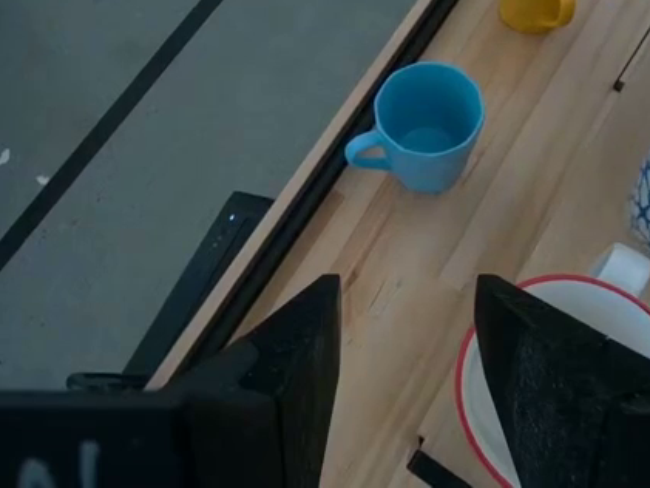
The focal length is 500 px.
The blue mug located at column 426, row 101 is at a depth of 45.1 cm.
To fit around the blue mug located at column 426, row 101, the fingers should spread 8.9 cm.
